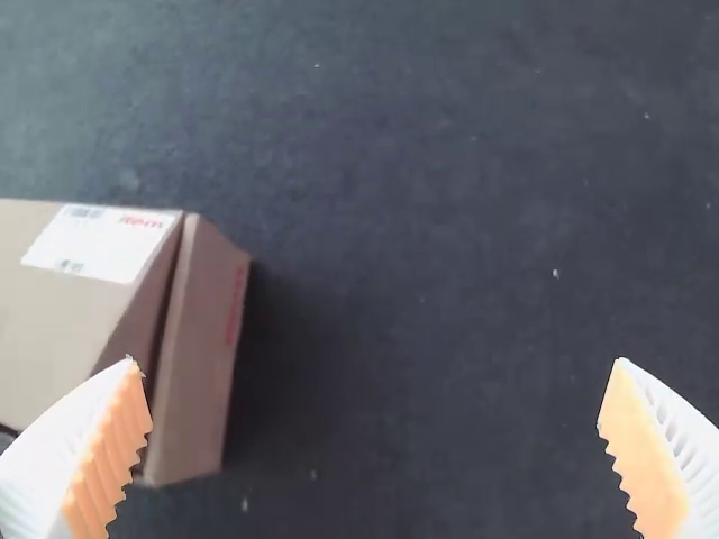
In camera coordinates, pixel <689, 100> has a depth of 34.8 cm.
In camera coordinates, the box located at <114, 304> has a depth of 23.3 cm.
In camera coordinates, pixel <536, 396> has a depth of 32.2 cm.
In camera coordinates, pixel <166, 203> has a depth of 37.2 cm.
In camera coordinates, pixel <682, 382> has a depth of 31.2 cm.
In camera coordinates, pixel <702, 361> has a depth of 31.3 cm.
